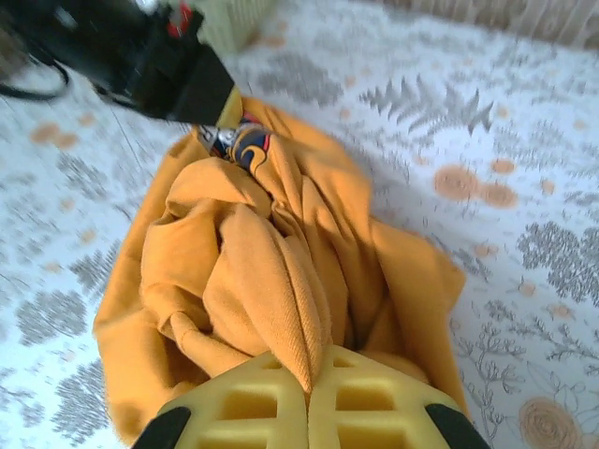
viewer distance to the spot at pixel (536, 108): 41.3 cm.
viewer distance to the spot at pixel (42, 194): 41.4 cm.
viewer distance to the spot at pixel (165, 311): 15.2 cm.
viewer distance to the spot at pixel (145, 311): 16.2 cm.
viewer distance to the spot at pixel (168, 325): 15.2 cm.
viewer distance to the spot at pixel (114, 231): 37.9 cm.
